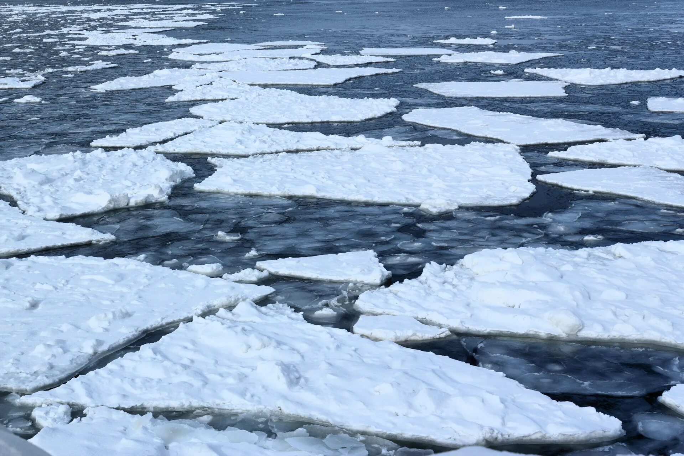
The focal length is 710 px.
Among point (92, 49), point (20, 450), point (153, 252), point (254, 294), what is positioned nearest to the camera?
point (20, 450)

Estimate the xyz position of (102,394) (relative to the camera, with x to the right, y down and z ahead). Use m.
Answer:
(-1.05, 0.73, 3.12)

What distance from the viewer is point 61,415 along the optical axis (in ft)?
9.70

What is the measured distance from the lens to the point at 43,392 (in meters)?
3.14

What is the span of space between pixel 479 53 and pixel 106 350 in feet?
40.7

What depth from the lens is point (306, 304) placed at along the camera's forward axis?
4102 mm

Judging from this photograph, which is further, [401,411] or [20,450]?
[401,411]

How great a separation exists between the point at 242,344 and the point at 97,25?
24579 mm

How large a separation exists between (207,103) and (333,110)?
1810 millimetres

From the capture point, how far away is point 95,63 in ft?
46.4

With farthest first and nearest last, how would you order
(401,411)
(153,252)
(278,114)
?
1. (278,114)
2. (153,252)
3. (401,411)

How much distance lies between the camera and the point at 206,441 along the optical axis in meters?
2.81

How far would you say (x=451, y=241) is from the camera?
5055 millimetres

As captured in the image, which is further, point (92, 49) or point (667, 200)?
point (92, 49)

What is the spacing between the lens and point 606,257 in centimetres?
454

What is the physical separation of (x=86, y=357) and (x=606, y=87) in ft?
31.3

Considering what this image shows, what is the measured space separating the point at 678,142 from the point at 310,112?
4.31 metres

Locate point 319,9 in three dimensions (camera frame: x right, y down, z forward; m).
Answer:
(-1.08, -10.64, 34.66)

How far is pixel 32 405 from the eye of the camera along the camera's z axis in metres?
3.09

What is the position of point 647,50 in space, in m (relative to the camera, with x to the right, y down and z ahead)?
(6.29, -3.67, 14.67)

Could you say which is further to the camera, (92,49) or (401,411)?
(92,49)

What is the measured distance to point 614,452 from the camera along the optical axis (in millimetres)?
2807

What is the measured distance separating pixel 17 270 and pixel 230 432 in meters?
2.31
